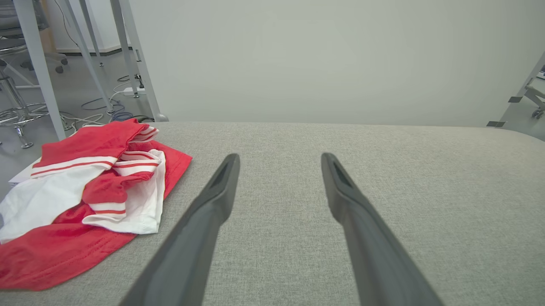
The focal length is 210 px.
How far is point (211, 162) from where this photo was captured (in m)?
0.32

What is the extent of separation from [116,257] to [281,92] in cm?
56.6

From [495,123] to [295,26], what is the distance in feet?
2.49

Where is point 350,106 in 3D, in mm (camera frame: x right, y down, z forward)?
(255, -130, 670)

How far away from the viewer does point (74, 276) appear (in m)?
0.18

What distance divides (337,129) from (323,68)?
0.26 metres

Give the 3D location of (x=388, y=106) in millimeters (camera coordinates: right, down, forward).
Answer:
(378, -128, 664)

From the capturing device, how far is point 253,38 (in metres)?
0.57

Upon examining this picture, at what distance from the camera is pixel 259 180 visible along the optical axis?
293 millimetres

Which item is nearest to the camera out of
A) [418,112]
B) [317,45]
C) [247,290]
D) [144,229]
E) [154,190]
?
[247,290]

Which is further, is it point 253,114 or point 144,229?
point 253,114

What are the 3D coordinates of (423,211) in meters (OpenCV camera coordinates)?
(0.190, 0.083, 0.254)

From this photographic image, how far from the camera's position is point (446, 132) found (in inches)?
17.86

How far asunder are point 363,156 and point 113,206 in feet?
1.15

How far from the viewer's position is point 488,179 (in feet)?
1.02

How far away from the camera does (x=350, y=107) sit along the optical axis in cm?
67.4

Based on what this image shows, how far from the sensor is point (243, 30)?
1.830ft

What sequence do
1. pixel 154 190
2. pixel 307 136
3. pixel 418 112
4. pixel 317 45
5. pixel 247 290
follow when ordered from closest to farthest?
pixel 247 290
pixel 154 190
pixel 307 136
pixel 317 45
pixel 418 112

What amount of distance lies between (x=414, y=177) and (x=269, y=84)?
465 mm

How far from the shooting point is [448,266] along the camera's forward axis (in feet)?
0.66

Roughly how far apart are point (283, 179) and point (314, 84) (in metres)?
0.43

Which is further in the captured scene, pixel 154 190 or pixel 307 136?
pixel 307 136

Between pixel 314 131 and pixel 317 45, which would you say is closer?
pixel 314 131
